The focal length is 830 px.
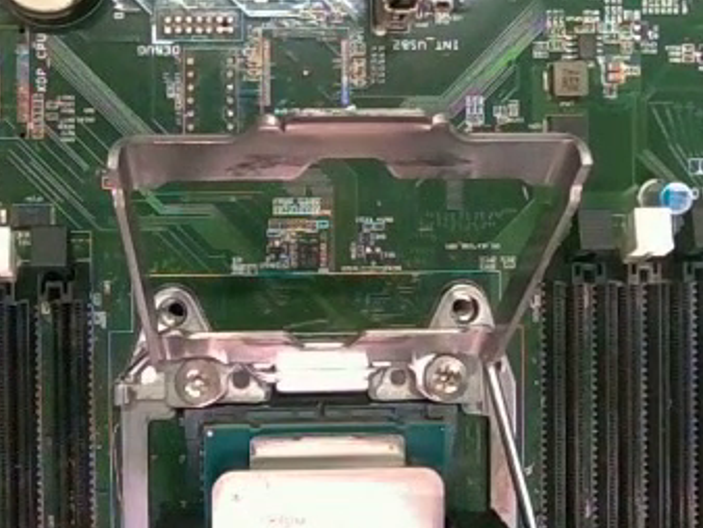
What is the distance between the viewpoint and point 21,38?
152 millimetres

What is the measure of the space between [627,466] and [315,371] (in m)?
0.06

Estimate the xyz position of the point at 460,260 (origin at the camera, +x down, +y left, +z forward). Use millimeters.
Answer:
(-1, -21, 164)

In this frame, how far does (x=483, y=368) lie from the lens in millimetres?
163

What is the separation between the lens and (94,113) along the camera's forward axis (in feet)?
0.51

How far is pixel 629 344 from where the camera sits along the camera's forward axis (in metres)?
0.17

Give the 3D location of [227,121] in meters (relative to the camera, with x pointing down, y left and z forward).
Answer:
(-0.028, 0.024, 0.157)

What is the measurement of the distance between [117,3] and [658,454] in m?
0.14

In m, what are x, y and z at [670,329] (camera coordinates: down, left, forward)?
(0.012, -0.061, 0.164)

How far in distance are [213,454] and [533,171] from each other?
0.08m

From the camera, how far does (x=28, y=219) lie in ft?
0.50

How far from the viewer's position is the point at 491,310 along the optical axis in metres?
0.17

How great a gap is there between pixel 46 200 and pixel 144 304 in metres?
0.03

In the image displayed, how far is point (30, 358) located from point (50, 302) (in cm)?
1.3

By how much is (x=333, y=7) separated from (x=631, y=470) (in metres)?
0.11

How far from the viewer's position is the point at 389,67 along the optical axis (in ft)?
0.53

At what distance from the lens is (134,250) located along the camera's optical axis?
0.16 m

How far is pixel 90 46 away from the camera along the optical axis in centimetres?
15.4
